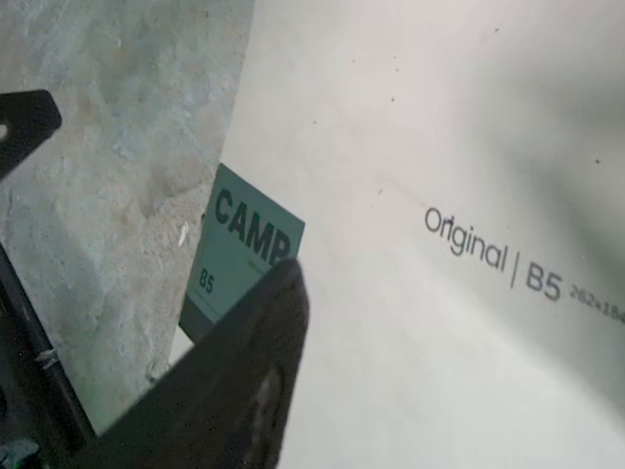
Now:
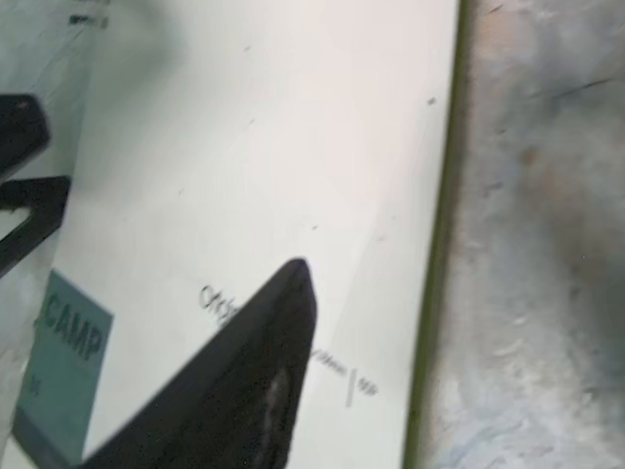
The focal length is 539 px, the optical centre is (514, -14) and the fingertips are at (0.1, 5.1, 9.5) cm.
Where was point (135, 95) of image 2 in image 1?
out of view
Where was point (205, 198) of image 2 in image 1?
[428, 111]
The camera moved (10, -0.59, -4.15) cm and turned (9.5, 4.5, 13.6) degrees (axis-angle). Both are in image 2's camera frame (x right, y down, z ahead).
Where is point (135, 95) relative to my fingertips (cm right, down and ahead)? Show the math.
In image 1: out of view, so can't triangulate
Estimated depth ~ 20.8 cm
Right of the camera ~ -14.7 cm
Down from the camera ~ 3.9 cm
Offset = (right, down, depth) - fingertips = (-14.7, 3.9, 20.8) - (0.1, 5.1, 9.5) = (-14.8, -1.2, 11.3) cm
Between the fingers? no
